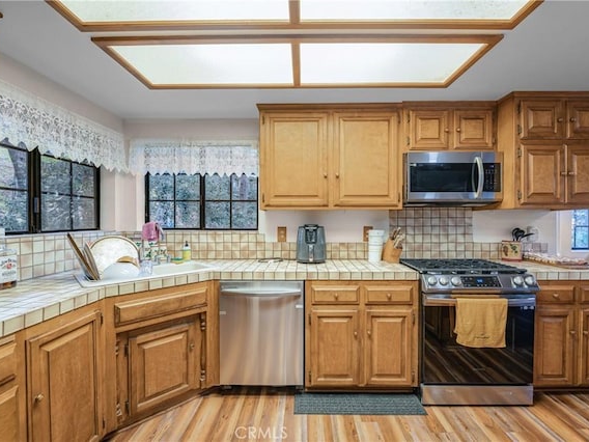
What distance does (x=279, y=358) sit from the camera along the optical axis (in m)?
2.24

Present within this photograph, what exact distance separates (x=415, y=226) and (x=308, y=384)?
157cm

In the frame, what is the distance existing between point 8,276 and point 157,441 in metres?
1.18

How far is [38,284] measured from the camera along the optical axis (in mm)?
1824

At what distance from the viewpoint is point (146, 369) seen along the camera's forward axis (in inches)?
77.3

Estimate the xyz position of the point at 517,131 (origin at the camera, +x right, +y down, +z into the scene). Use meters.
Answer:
(1.64, -0.66, 2.32)

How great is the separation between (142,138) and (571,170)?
11.4 feet

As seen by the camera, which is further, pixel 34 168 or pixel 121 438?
pixel 34 168

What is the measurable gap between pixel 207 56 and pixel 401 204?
170 cm

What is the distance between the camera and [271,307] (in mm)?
2220

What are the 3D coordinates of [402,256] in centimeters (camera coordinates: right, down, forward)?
(95, 31, 281)

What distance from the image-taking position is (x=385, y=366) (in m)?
2.19

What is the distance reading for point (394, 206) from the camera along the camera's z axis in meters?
2.53

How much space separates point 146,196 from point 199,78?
1.41 meters

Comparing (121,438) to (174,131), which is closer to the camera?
(121,438)

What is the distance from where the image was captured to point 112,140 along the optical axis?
275 cm

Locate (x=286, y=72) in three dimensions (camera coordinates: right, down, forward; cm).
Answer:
(-4, -89, 193)

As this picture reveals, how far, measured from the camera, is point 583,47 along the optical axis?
5.46 feet

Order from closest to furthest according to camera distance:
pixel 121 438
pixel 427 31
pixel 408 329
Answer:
pixel 427 31 → pixel 121 438 → pixel 408 329

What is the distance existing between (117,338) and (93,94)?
173cm

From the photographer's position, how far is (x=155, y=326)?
1986 millimetres

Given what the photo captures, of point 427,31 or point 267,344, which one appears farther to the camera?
point 267,344

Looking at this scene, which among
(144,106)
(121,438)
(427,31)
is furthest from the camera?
(144,106)
